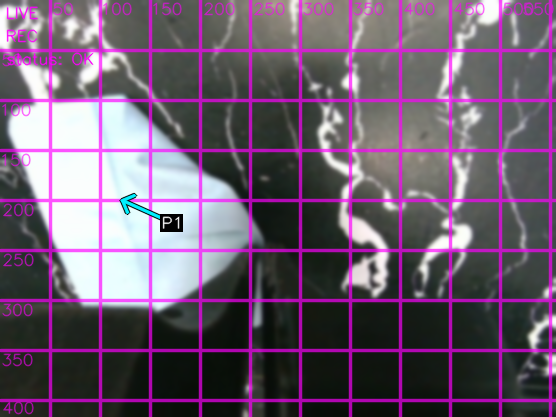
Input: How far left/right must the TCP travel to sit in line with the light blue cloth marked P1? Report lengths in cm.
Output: 7.3 cm left
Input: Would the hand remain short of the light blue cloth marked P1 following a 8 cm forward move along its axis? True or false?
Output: False
